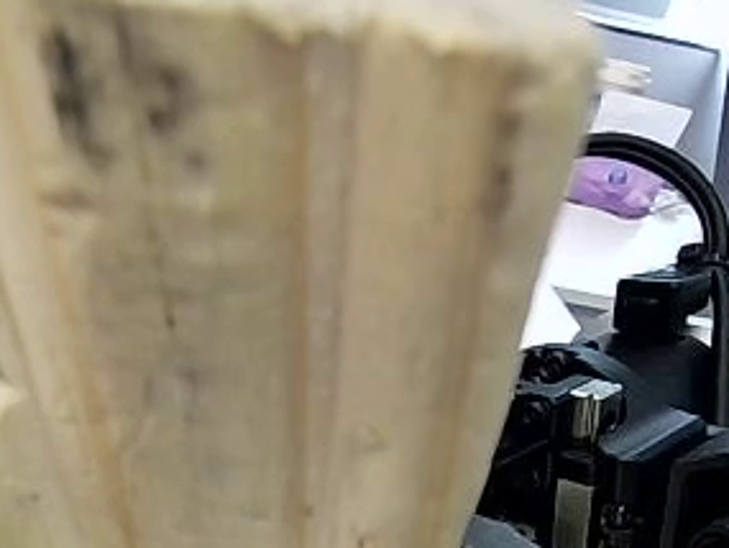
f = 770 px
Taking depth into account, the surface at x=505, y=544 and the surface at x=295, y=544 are 2.7 centimetres apart.
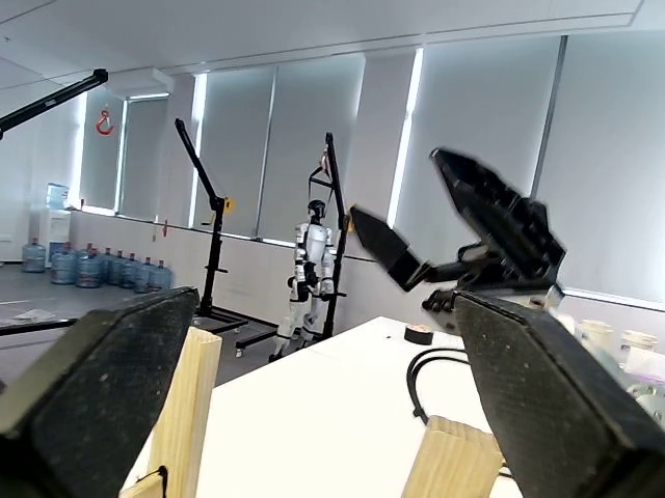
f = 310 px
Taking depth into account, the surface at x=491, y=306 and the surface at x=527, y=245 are 12.0 centimetres apart.
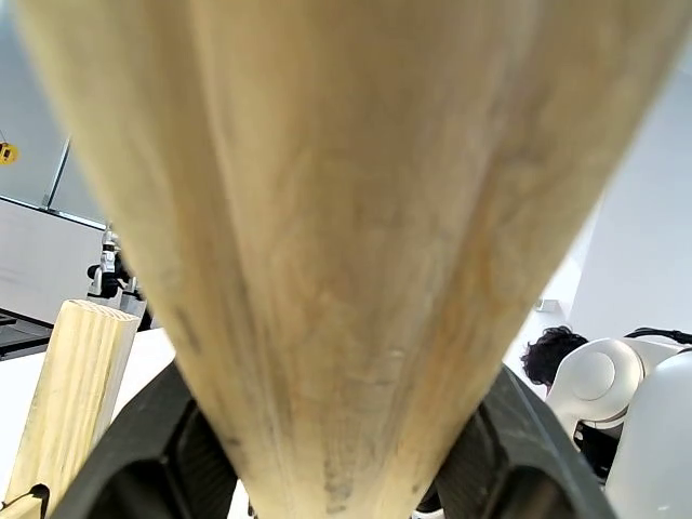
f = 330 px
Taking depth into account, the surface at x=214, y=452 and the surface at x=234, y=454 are 0.4 centimetres apart.
